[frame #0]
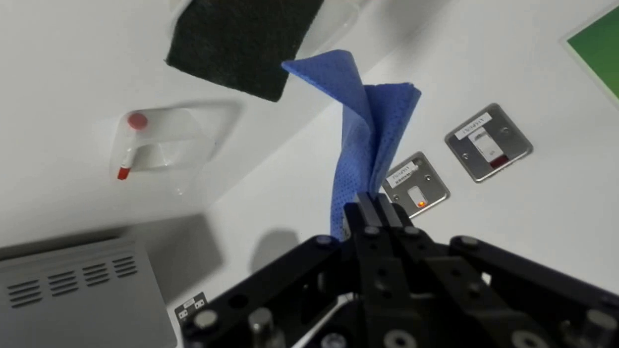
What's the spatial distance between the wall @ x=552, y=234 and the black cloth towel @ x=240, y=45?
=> ~488 millimetres
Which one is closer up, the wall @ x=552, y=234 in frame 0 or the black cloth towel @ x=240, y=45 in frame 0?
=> the black cloth towel
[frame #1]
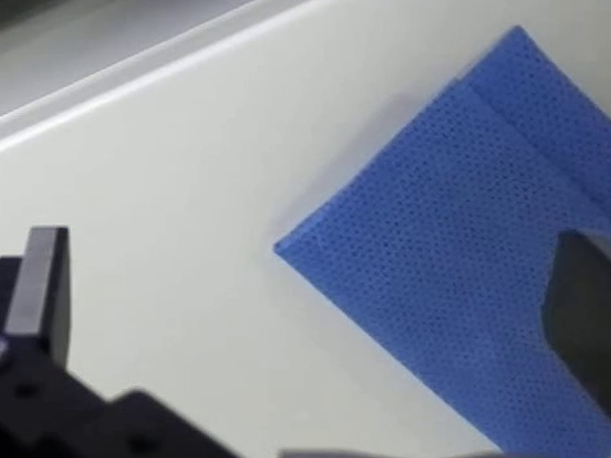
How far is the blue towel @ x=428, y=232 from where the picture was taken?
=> ~410 millimetres
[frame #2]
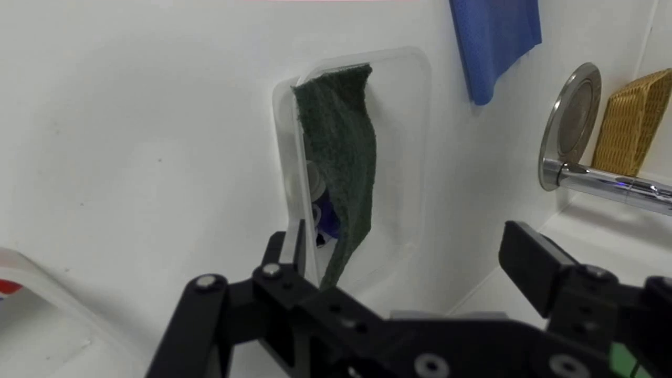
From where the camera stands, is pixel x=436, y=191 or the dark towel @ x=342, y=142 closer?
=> the dark towel @ x=342, y=142
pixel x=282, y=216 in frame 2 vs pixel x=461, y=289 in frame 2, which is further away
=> pixel x=461, y=289 in frame 2
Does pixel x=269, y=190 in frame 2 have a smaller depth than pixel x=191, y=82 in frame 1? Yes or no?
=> yes
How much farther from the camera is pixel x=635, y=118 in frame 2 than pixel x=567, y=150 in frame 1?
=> 249 millimetres
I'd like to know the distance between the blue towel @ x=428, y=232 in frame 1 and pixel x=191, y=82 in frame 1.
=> ~118 millimetres
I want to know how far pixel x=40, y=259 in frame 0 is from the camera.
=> ~589 millimetres
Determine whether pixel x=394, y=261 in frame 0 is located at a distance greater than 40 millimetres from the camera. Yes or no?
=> yes
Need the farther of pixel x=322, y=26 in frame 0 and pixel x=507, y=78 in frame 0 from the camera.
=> pixel x=507, y=78 in frame 0
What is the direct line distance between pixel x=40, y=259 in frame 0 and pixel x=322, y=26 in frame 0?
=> ~571 millimetres
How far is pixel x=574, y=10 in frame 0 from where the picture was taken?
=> ~474 millimetres
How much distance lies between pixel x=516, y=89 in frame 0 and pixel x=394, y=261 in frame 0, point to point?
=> ~520 millimetres
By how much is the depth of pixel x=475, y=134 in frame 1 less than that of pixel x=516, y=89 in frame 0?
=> 124 millimetres
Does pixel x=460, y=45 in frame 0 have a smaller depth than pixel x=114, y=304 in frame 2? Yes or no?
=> no
